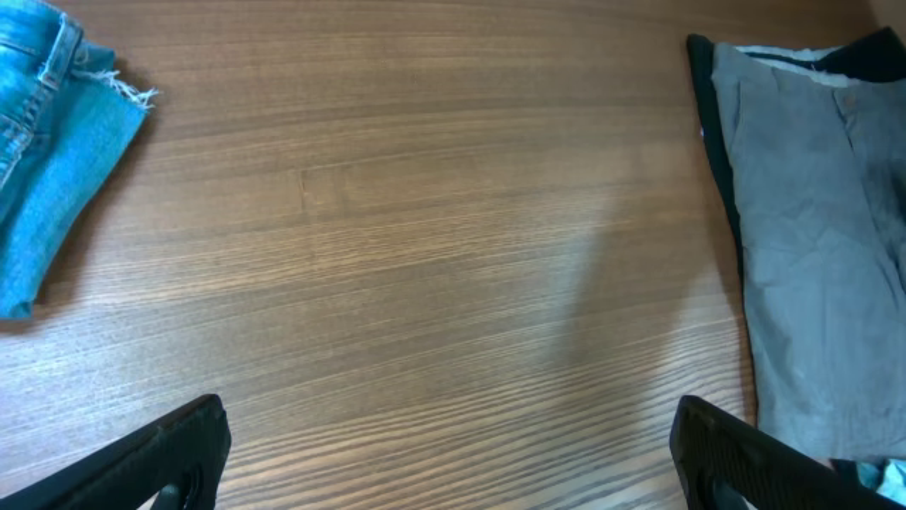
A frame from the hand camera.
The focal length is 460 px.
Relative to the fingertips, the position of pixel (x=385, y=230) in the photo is higher.
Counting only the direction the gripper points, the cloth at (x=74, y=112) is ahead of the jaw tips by 29 cm.
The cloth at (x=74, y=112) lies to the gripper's left.
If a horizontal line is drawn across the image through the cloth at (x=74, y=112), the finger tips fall below it.
